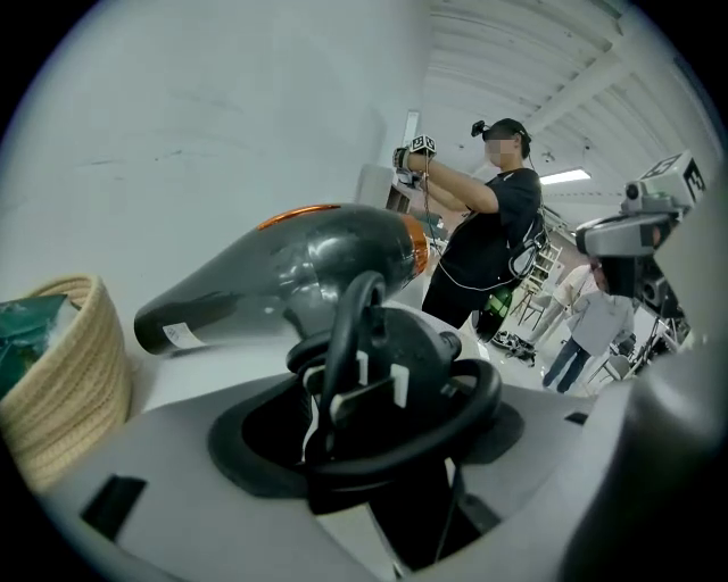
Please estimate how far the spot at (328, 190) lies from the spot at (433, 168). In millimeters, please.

373 millimetres

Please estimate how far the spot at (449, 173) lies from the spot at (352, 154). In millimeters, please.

358 millimetres

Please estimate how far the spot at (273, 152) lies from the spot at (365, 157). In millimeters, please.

510 millimetres

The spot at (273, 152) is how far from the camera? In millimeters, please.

274 millimetres

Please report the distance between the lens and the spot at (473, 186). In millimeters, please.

466 millimetres

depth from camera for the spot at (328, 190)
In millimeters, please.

510 millimetres

